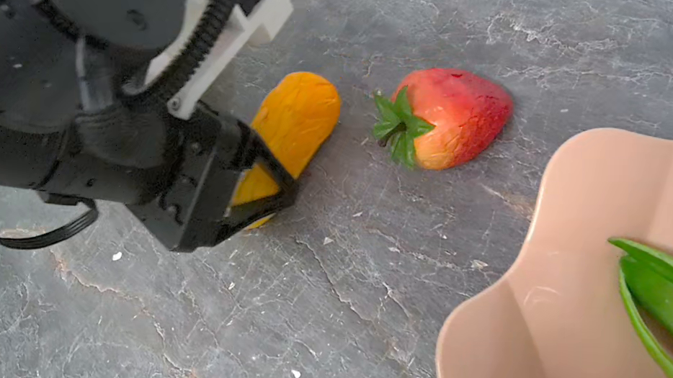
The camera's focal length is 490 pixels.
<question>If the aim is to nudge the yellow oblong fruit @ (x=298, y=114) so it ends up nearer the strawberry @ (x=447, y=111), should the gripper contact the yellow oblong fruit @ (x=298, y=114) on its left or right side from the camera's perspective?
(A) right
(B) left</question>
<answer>B</answer>
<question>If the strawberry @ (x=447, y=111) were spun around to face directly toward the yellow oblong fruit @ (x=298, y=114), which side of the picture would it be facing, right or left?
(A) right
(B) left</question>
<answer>B</answer>
